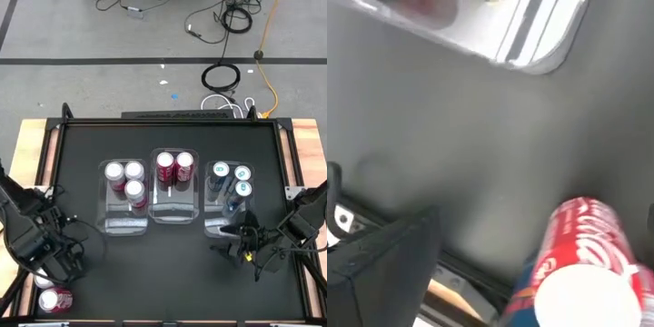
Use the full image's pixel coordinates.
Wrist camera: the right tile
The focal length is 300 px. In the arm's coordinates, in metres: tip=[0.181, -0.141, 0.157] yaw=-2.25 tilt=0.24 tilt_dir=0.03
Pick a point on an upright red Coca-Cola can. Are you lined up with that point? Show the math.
Upright red Coca-Cola can: at (583, 264)
Spot straight below the gripper: (558, 158)
Offset right in the picture ≈ 0.017 m
Offset up in the picture ≈ -0.037 m
Picture right, in the arm's axes = (cos(yaw), sin(yaw)) = (cos(-2.25), sin(-2.25)) = (-0.628, -0.778)
Picture up, in the arm's axes = (-sin(yaw), cos(yaw)) = (0.778, -0.628)
Move = offset right × picture right + offset up × picture up = 0.017 × (-0.628, -0.778) + (-0.037) × (0.778, -0.628) = (-0.039, 0.010) m
New position = tip + move = (0.181, -0.141) + (-0.039, 0.010) = (0.142, -0.131) m
Distance to move = √((-0.039)² + 0.010²) = 0.040 m
Lined up (within 0.02 m)? 0.040 ≥ 0.02, so no
